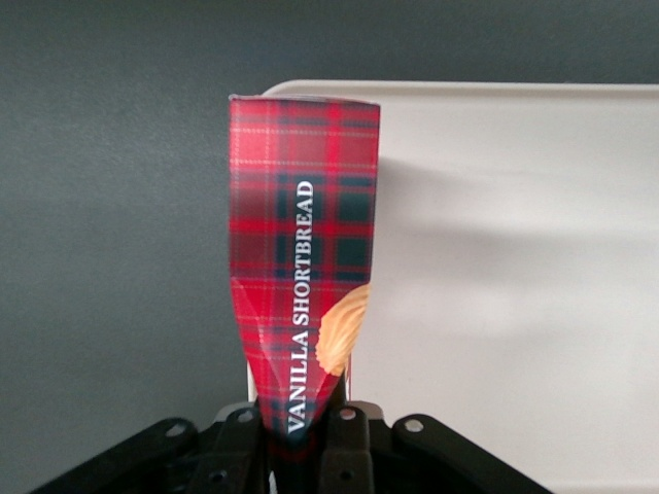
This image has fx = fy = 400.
Depth of the spot at pixel (431,14) from the viewer?
Roughly 8.9 in from the viewpoint.
Camera distance of the slim red plaid cookie box seen at (305,278)?
Roughly 4.4 in from the viewpoint.
quick check: the spot at pixel (71,318) or the spot at pixel (267,480) closer to cam?
Pretty sure it's the spot at pixel (267,480).
Say whether the spot at pixel (289,147) is located less than 2 in from the camera that shot this. Write 1 for yes and 0 for no.
0
I'm trying to tell which is farther from the camera, the spot at pixel (227,252) or the spot at pixel (278,295).
I'd go with the spot at pixel (227,252).
does the camera sit more than 12 in from the spot at pixel (118,282)
Write 1 for yes and 0 for no.
0
